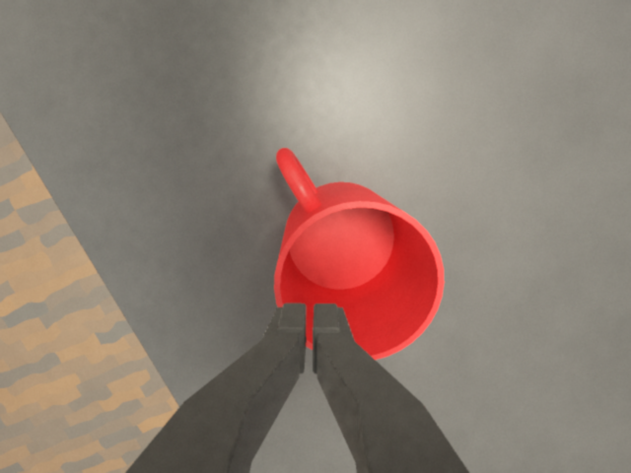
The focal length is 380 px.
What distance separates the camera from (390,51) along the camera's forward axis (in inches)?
10.44

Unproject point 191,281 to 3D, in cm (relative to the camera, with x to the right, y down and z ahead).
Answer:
(-9.8, 3.6, 30.0)

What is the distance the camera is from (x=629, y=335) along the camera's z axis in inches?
12.72

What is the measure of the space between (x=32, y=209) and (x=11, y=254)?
0.579 feet

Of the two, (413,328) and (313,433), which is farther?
(313,433)

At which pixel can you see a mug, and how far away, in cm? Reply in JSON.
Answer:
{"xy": [357, 261], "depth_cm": 29.6}

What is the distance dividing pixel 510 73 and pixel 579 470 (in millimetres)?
364

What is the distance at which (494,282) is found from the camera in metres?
0.308

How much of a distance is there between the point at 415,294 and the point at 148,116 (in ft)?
0.725

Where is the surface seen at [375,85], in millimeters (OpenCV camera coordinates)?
(43, -108, 270)

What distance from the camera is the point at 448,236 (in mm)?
298

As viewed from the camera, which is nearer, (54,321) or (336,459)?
(336,459)

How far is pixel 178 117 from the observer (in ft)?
0.891

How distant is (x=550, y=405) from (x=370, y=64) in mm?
330

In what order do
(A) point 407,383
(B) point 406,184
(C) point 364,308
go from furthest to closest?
(A) point 407,383 > (B) point 406,184 > (C) point 364,308

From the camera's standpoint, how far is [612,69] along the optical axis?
0.272 meters

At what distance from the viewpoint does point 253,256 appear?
0.975 ft

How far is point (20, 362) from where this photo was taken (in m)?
1.332
